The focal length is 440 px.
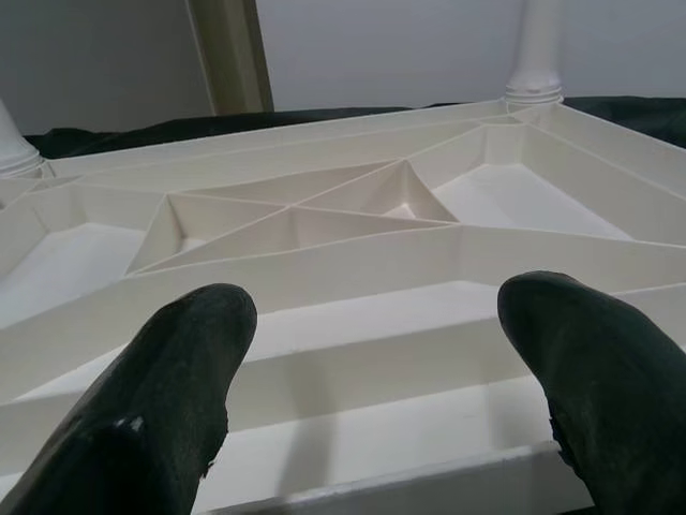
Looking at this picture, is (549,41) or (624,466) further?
(549,41)

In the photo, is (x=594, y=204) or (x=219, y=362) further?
(x=594, y=204)

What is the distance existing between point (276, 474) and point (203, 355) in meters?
0.094

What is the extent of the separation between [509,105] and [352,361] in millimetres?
300

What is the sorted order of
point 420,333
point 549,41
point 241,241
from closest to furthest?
point 420,333 → point 241,241 → point 549,41

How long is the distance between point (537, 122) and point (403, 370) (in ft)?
0.944

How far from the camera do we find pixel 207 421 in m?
0.072

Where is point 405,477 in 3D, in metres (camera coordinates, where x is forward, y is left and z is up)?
(0.101, -0.015, -0.053)

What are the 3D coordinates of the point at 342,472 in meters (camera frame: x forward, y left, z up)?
(0.146, 0.000, -0.075)

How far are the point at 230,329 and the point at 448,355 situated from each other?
0.316 feet

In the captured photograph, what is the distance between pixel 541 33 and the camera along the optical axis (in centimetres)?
34.9

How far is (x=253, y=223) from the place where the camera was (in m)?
0.238

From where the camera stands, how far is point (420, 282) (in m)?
0.221

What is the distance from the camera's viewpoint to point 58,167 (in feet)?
1.185

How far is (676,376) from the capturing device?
2.37 inches

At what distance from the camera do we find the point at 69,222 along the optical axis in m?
0.332

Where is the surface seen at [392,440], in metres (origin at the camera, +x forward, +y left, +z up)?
(0.154, -0.018, -0.067)

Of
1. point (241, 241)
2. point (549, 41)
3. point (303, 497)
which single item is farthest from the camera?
point (549, 41)

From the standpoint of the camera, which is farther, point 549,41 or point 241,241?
point 549,41

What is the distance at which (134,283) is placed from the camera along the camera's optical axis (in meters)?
0.191

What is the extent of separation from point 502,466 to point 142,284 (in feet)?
0.526

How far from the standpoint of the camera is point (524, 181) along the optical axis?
0.322 meters

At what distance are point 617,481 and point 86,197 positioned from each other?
1.192ft
